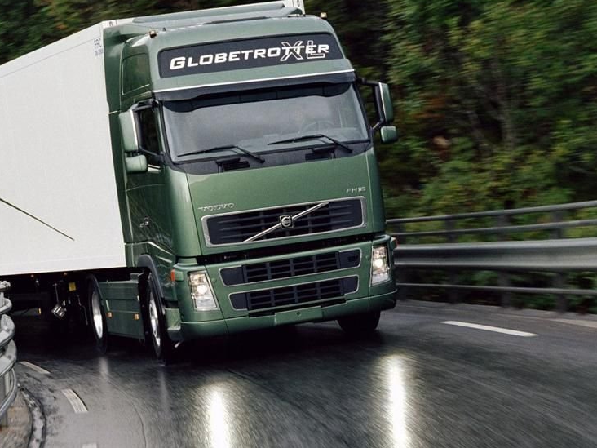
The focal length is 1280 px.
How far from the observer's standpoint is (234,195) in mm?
12650

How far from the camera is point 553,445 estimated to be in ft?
23.8

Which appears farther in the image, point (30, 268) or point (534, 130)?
point (534, 130)

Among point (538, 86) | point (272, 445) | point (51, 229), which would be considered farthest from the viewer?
point (538, 86)

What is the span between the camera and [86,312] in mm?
17561

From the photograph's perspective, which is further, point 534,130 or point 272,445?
point 534,130

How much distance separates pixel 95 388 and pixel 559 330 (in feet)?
15.5

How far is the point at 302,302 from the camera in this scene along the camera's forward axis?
505 inches

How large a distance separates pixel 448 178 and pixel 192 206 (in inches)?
427

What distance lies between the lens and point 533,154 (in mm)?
21249

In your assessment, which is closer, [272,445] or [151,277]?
[272,445]

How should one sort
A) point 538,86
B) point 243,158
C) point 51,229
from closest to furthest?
point 243,158
point 51,229
point 538,86

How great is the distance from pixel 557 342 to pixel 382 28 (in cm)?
1943

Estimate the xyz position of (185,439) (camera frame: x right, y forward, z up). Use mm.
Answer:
(-775, 8775, -1477)

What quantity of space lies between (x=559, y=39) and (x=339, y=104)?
9.39 meters

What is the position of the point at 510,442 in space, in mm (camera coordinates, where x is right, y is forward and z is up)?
(1215, 7466, -1254)

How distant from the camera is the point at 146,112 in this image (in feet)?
44.6

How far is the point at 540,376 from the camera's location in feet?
32.6

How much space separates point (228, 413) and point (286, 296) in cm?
311

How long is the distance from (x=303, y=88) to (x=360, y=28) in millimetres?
17961

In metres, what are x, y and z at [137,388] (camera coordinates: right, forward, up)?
(-1.52, 12.08, -1.55)

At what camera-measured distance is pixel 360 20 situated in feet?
103

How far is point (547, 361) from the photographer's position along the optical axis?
10.7m
